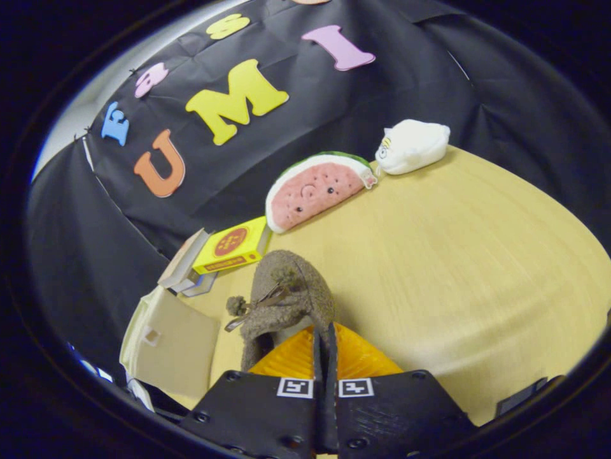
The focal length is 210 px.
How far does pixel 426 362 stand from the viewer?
12.9cm

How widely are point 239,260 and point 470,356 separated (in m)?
0.537

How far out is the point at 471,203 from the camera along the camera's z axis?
0.246 meters

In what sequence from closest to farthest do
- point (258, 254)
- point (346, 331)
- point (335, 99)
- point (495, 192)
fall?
point (346, 331)
point (495, 192)
point (258, 254)
point (335, 99)

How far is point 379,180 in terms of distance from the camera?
486 millimetres

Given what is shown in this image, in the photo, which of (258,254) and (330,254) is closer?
(330,254)

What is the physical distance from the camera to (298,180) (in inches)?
18.70

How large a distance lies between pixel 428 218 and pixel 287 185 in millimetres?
330

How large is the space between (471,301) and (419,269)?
88 millimetres

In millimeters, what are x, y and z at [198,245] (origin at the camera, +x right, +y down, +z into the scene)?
(-420, 66, 717)

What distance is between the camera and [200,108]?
613mm

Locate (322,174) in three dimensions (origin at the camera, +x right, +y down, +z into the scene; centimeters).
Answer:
(3.6, -14.4, 45.3)

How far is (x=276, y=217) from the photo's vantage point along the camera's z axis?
0.529 m

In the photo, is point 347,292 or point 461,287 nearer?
point 461,287

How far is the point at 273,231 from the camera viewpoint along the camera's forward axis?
560mm

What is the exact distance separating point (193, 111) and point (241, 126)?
265mm

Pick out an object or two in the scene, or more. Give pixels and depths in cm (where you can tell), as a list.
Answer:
- white plush [413, 146]: 35.6 cm
- brown fuzzy shoe [289, 290]
- cream storage box [174, 341]
- wooden table [461, 255]: 19.9 cm
- yellow carton [233, 245]: 56.1 cm
- watermelon plush [314, 188]: 47.0 cm

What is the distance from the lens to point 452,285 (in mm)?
179
